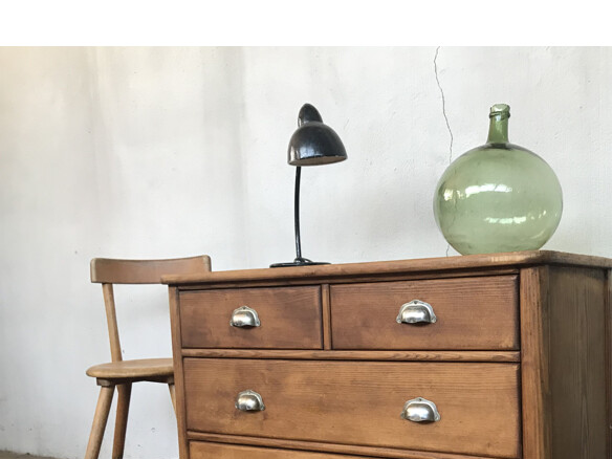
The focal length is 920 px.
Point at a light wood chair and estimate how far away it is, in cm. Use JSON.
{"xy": [124, 381], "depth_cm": 270.9}
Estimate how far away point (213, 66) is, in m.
3.183
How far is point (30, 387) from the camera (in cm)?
392.2
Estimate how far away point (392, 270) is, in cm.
202.9
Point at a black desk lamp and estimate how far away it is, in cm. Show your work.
Pixel: (310, 153)
Edge pixels: (291, 266), (317, 109)
Size in the image = sqrt((317 - 291)**2 + (266 - 109)**2) = 159 px
Actual size ~ 40.2 cm
Depth = focal length * actual size / size in the image = 920 * 40.2 / 159 = 232.6 cm
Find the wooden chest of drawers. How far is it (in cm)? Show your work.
Pixel: (403, 408)
Edge pixels: (177, 389), (611, 427)
Size in the image = sqrt((611 - 177)**2 + (427 - 389)**2) = 436 px
Actual size ~ 100.3 cm
Depth = focal length * actual size / size in the image = 920 * 100.3 / 436 = 211.6 cm
